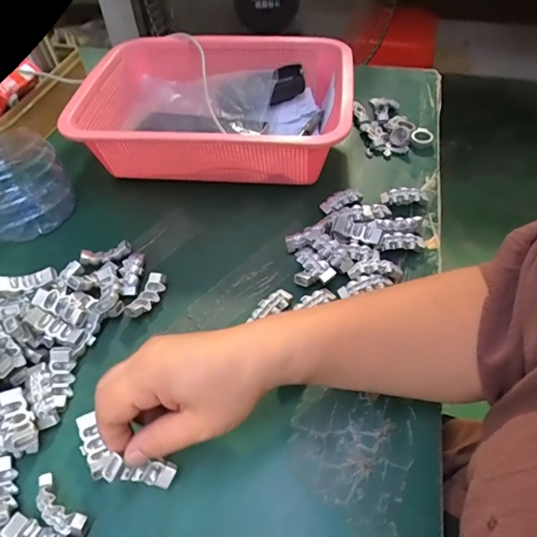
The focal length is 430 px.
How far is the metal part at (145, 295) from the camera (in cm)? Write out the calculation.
Edges: (163, 274), (131, 318)
Real size: about 4.9 cm
Size in pixels = sqrt((163 - 131)^2 + (318 - 274)^2) = 54 px
Distance = focal length * real size / size in pixels = 430 * 4.9 / 54 = 39.0 cm
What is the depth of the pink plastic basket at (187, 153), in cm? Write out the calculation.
Edges: (57, 118), (352, 125)
Real size: about 34.7 cm
Size in pixels = sqrt((352 - 57)^2 + (125 - 118)^2) = 295 px
Distance = focal length * real size / size in pixels = 430 * 34.7 / 295 = 50.6 cm
